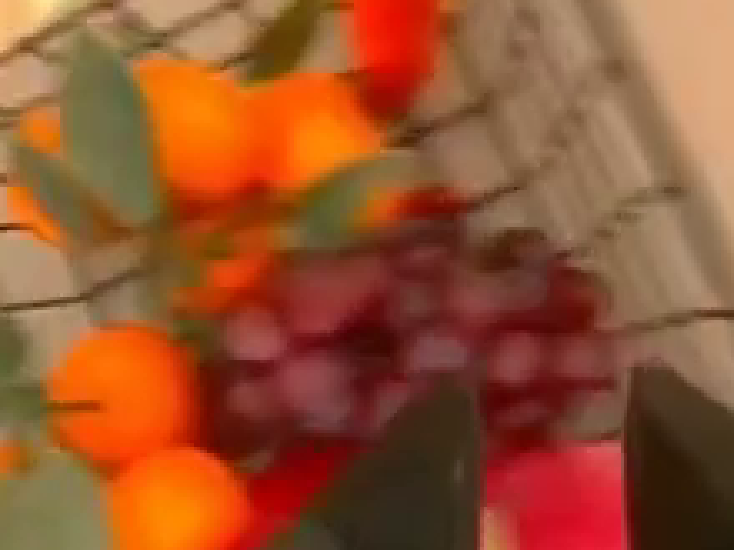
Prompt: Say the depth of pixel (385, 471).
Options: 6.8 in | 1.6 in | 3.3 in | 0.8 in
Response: 3.3 in

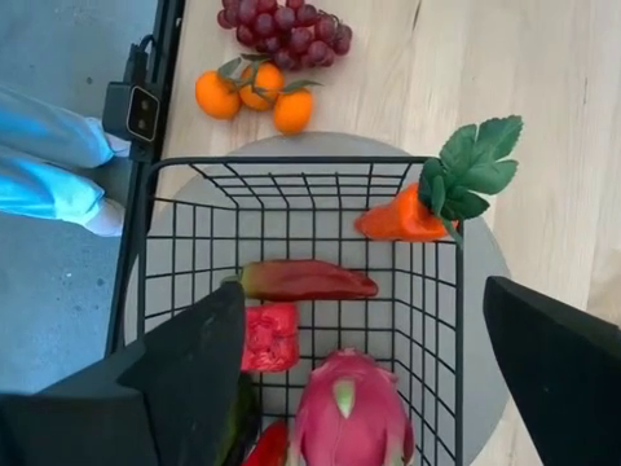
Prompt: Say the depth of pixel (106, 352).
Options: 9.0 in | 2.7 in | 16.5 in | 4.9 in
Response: 16.5 in

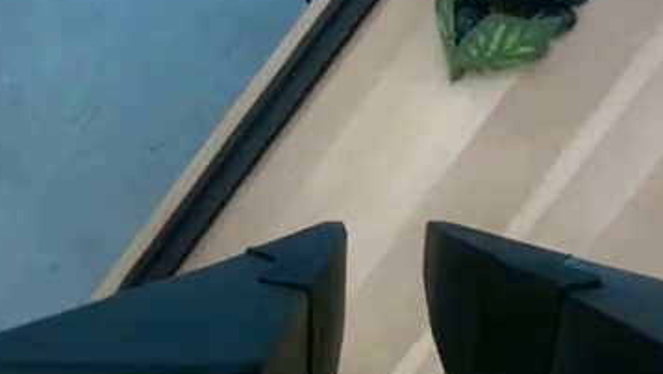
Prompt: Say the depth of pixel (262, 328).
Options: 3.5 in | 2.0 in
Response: 2.0 in

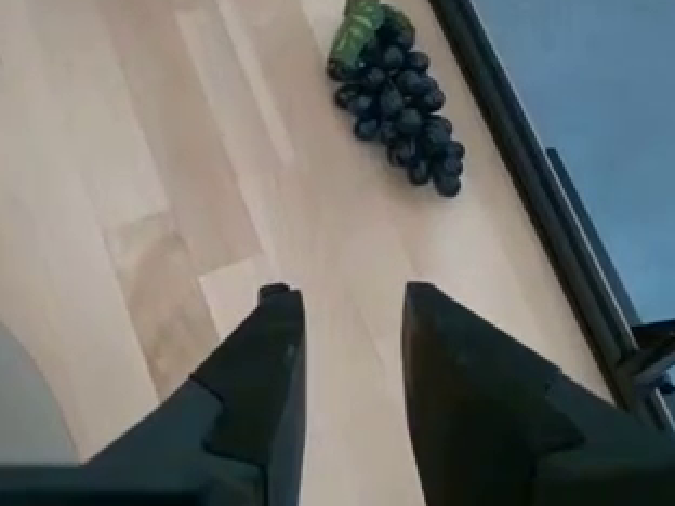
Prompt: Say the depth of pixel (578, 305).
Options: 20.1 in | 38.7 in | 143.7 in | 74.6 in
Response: 20.1 in

